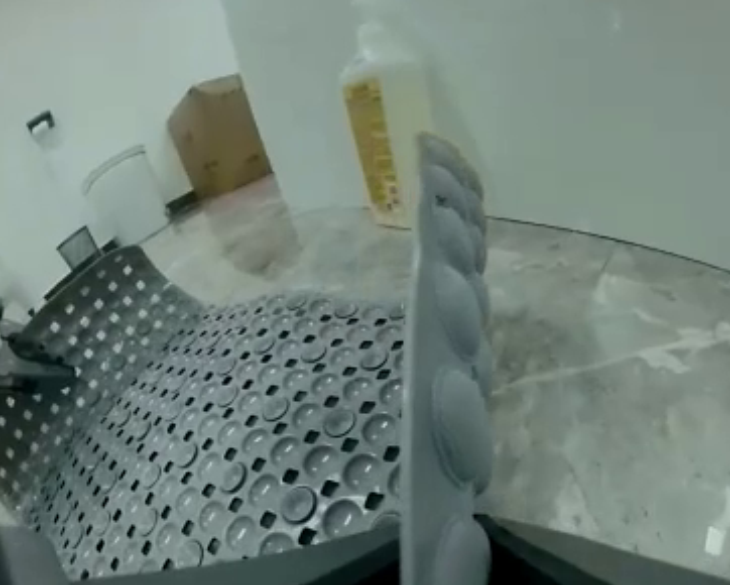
lens-to-spot at pixel (x=491, y=509) distance: 112 mm.
deeper object, the spot at pixel (x=257, y=257) vs the spot at pixel (x=654, y=152): The spot at pixel (x=257, y=257).
the spot at pixel (x=618, y=180) depth: 249 mm.
the spot at pixel (x=644, y=513) depth estimate: 75 mm.
